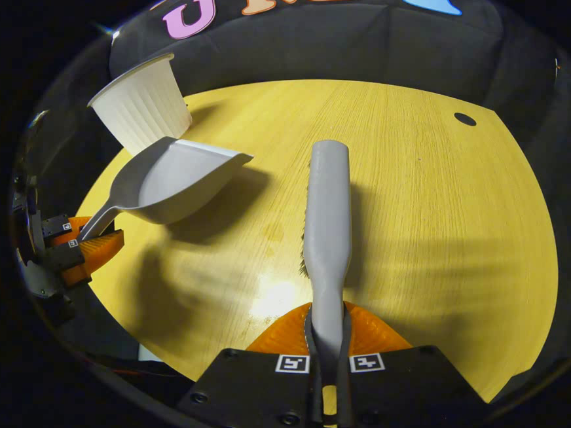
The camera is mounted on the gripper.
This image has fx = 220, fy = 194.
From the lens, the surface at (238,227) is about 219 millimeters away.
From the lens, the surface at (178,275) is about 206 millimeters away.
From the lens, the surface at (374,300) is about 151 millimeters away.
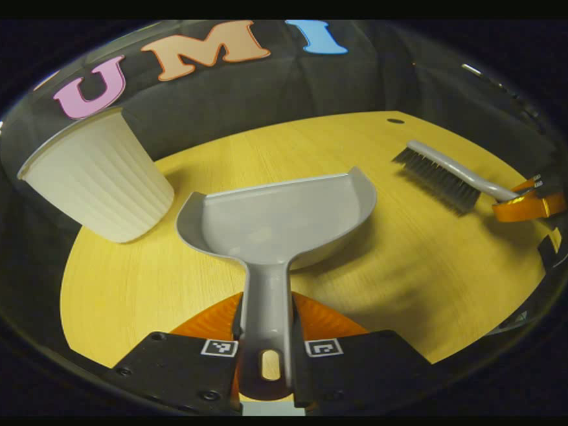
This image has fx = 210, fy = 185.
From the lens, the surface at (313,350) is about 63 millimeters away.
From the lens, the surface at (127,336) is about 146 millimeters away.
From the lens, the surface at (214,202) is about 258 millimeters away.
